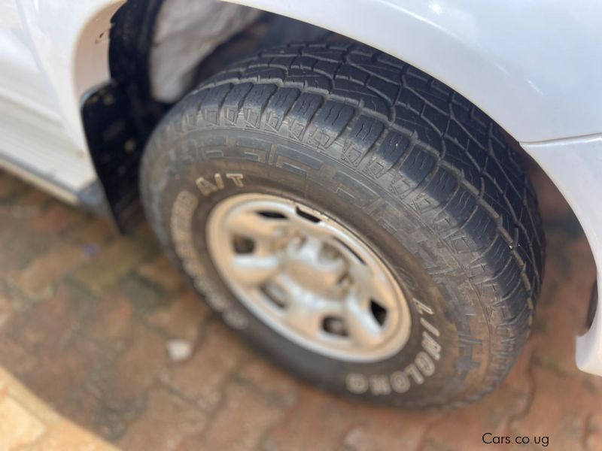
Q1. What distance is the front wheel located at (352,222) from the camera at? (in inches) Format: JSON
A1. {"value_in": 54.3}

